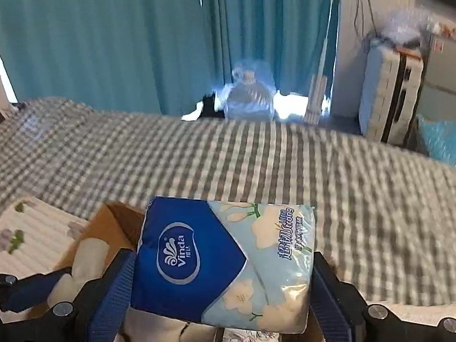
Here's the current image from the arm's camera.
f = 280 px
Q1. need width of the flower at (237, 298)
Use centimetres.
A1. 1.0 centimetres

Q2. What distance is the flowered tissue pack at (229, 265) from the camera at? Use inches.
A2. 4.0 inches

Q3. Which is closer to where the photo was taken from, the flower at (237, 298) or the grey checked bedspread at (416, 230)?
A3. The flower

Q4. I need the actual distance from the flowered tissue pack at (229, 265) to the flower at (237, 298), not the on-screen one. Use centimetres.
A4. 1.3 centimetres

